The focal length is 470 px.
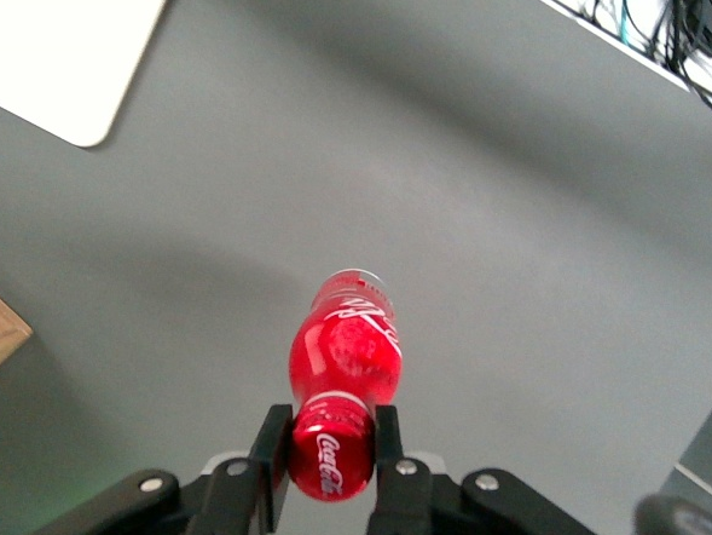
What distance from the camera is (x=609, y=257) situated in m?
0.657

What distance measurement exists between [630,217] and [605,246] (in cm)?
5.3

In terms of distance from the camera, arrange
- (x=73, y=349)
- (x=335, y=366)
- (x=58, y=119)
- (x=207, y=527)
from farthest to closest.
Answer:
1. (x=73, y=349)
2. (x=58, y=119)
3. (x=335, y=366)
4. (x=207, y=527)

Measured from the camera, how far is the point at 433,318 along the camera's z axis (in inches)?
26.08

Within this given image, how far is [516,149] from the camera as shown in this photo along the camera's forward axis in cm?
62.9

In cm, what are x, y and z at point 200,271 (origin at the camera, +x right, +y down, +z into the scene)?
(-21.5, 0.6, 64.1)

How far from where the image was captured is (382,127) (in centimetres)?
61.9

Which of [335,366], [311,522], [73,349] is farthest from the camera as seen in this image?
[311,522]

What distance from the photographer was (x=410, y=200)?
635mm

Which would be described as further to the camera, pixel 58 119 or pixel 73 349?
pixel 73 349

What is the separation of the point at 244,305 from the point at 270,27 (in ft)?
1.206

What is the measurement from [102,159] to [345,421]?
2.016 feet

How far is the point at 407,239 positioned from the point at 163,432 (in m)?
0.453

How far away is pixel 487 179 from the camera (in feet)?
2.080

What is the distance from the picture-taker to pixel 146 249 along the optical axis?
0.634 meters

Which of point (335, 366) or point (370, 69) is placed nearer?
point (335, 366)

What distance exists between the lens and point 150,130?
1.999 feet

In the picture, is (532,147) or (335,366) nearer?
(335,366)

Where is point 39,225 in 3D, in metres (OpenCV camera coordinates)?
(-0.427, -0.056, 0.624)

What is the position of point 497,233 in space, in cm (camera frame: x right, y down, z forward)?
(19.6, -4.8, 64.6)

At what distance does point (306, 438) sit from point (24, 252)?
0.667m

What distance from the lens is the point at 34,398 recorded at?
2.172 feet

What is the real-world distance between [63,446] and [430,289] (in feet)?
1.911
